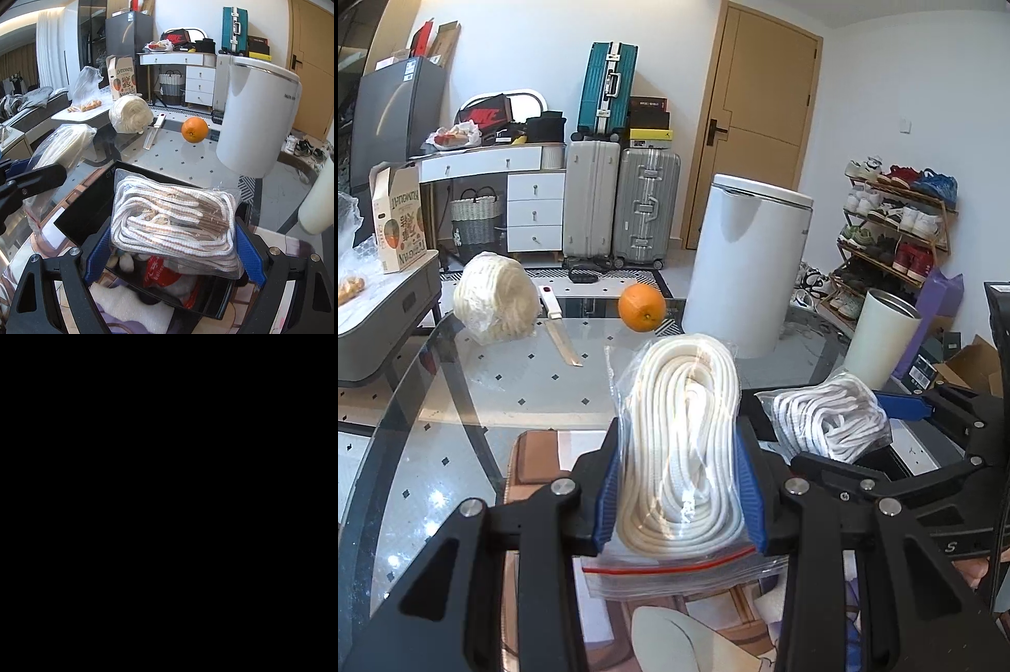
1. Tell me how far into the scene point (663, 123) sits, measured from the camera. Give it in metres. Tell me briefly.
It's roughly 1.59 meters from the lens.
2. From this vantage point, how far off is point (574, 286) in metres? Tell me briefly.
Estimated at 1.59 meters.
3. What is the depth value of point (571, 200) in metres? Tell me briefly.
Roughly 1.62 meters.
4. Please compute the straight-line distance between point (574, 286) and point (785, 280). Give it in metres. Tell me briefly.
About 1.39 meters, straight-line.
